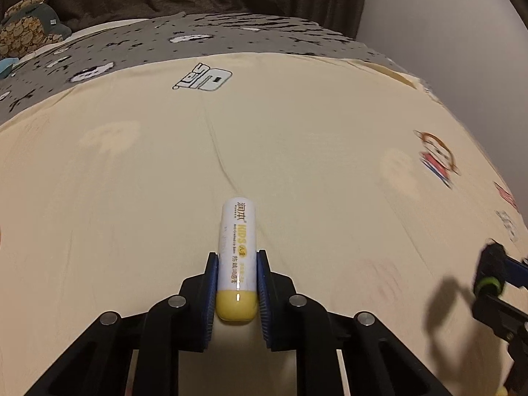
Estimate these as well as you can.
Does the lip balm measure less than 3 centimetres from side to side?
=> Yes
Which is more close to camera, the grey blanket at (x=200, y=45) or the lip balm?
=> The lip balm
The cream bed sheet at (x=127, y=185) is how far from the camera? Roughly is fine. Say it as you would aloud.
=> Sixteen centimetres
